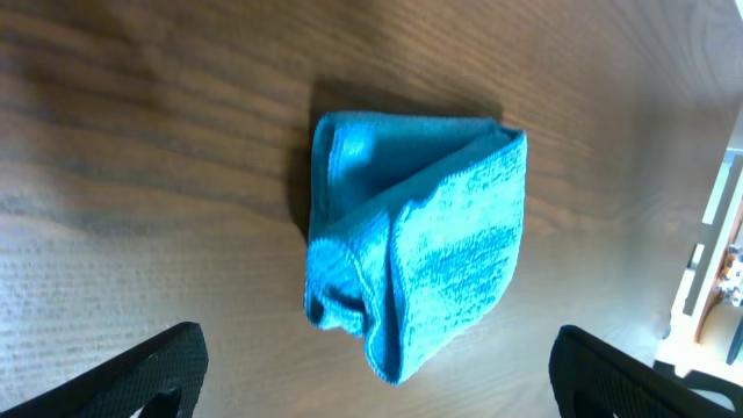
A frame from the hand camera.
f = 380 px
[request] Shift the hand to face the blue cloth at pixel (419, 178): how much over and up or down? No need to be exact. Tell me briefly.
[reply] 2 centimetres to the right and 1 centimetre up.
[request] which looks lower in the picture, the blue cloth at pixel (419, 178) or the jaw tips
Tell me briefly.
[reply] In the picture, the jaw tips appear lower than the blue cloth at pixel (419, 178).
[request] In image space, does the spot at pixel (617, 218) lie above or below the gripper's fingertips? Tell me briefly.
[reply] The spot at pixel (617, 218) appears above the gripper's fingertips in the photo.
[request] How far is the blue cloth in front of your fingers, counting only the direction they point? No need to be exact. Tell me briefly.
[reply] The blue cloth: 9 centimetres.
